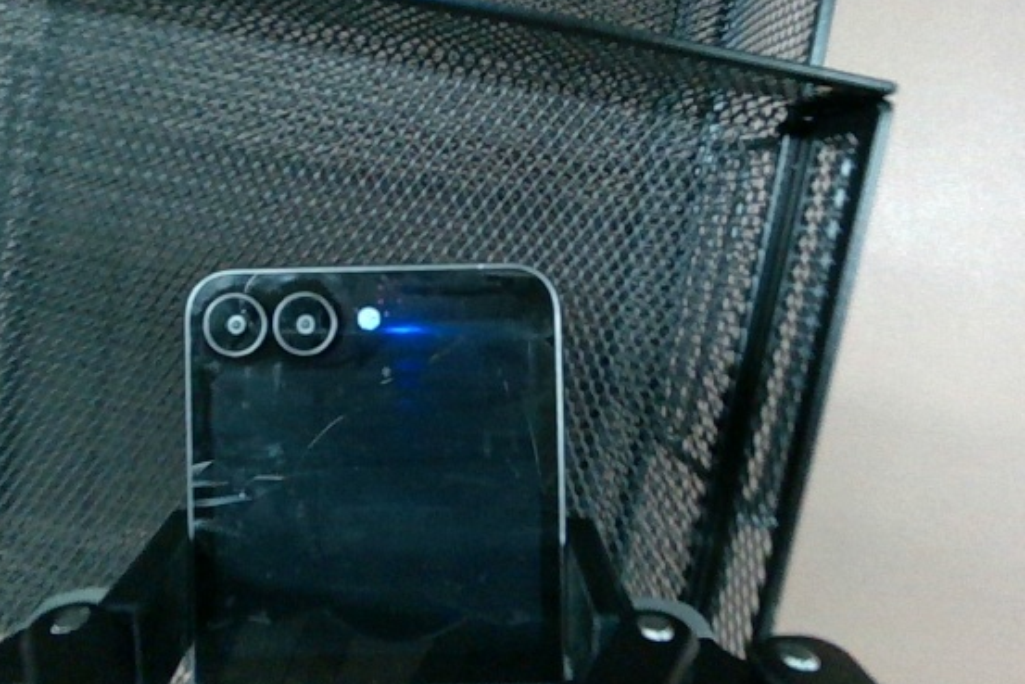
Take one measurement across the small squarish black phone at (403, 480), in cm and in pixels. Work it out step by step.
True size ≈ 7.3 cm
Opposite edges: (187, 484), (563, 478)
Size in pixels = √((563 − 187)² + (484 − 478)²) = 376 px
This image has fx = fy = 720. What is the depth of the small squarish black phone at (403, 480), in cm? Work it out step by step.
Distance from the camera = focal length × true size ÷ size in pixels = 720 × 7.3 ÷ 376 = 14.0 cm
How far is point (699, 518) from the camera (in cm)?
16.9
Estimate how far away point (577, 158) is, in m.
0.28
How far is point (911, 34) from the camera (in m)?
0.27
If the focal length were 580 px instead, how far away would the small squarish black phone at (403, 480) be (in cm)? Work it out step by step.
Distance from the camera = focal length × true size ÷ size in pixels = 580 × 7.3 ÷ 376 = 11.3 cm
